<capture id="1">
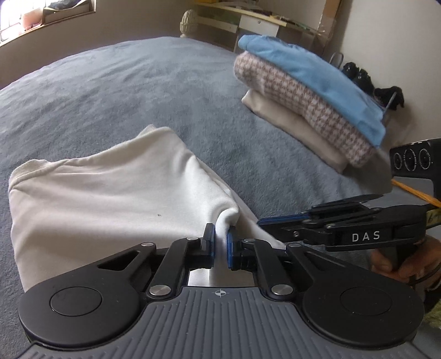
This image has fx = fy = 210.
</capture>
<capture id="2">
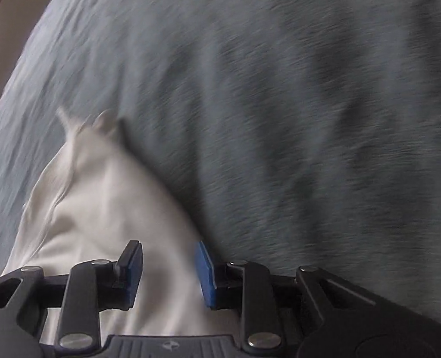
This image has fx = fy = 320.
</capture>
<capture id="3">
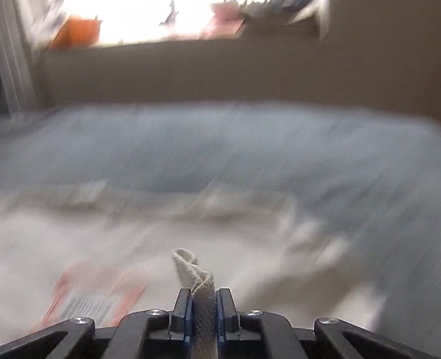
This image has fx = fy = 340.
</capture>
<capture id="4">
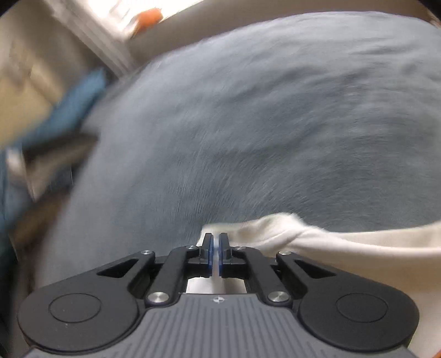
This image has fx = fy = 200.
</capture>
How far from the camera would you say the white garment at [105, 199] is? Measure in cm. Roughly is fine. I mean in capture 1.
It's about 16 cm away.
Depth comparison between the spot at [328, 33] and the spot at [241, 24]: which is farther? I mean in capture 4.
I think the spot at [241, 24].
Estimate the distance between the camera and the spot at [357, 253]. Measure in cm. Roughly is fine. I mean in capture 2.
Maybe 12 cm.
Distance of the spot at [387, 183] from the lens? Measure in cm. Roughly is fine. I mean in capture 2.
About 12 cm from the camera.
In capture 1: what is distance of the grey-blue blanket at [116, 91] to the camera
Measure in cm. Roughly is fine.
That's 35 cm.
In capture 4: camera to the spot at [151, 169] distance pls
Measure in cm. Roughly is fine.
The spot at [151, 169] sits about 26 cm away.
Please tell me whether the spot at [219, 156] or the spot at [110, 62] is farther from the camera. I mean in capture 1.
Probably the spot at [110, 62].
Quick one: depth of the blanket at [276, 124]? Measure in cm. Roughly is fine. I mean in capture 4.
Around 22 cm.
